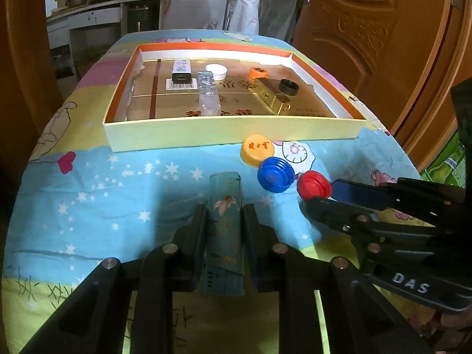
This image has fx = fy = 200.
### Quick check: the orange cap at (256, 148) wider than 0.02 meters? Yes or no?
yes

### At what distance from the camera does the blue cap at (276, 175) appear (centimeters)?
16.7 centimeters

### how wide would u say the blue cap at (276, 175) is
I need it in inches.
1.2 inches

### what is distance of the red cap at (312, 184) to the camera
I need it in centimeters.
15.8 centimeters

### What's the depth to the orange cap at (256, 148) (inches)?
6.8 inches

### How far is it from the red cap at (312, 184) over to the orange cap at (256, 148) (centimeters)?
5.8 centimeters

